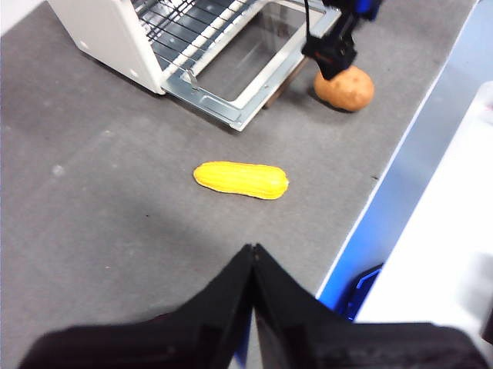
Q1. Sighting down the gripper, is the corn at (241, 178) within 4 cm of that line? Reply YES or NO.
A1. NO

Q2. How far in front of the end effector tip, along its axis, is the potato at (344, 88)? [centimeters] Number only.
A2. 42.5

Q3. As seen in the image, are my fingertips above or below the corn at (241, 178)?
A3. below

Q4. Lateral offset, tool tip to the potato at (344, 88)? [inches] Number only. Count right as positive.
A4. +5.3

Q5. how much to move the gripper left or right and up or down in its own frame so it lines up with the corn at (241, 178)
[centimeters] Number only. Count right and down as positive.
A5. -1.6, +8.5

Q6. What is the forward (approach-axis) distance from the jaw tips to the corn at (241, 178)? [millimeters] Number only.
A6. 338

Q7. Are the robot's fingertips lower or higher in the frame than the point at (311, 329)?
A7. higher

